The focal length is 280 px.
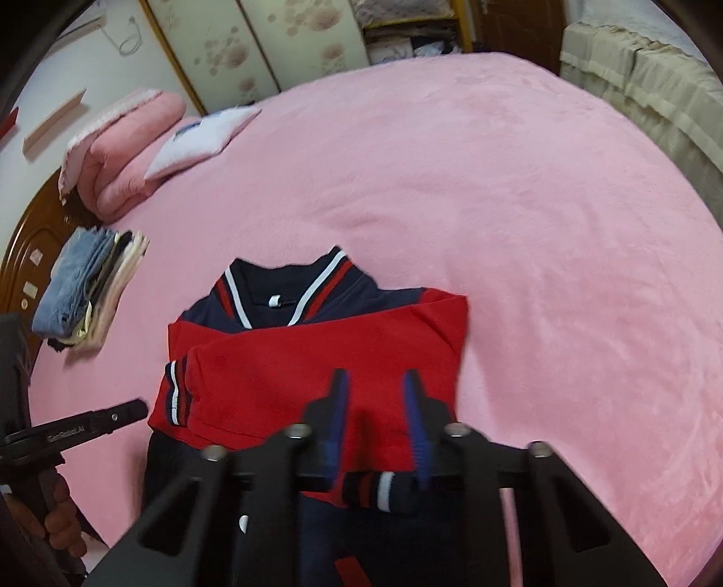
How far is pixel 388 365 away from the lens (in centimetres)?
19.6

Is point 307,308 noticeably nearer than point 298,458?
No

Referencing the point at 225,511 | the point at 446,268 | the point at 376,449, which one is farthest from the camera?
the point at 446,268

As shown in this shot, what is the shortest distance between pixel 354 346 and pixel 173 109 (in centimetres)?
193.8

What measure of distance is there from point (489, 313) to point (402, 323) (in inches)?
2.99

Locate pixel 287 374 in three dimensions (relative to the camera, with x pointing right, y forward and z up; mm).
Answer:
(-58, 205, -53)

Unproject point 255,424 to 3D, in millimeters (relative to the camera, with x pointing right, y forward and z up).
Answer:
(-86, 198, -95)

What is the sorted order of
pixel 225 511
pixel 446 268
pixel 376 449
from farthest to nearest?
pixel 446 268 > pixel 376 449 > pixel 225 511

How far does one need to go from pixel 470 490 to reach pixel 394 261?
236 mm

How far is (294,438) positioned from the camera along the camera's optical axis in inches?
2.98

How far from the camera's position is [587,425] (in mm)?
143

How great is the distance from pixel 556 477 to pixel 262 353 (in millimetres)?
215

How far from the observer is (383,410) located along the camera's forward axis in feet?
0.583

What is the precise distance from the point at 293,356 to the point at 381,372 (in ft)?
0.230

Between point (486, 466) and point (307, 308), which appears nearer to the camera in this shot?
point (486, 466)

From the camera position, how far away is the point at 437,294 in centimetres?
21.8

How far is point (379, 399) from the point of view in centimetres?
18.3

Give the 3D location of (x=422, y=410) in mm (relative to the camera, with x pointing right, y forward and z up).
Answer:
(21, 92, -37)

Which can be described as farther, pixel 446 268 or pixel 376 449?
pixel 446 268

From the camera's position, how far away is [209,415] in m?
0.217

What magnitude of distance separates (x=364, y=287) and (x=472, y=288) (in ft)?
0.315

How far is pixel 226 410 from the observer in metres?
0.211

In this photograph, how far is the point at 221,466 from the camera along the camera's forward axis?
0.061m
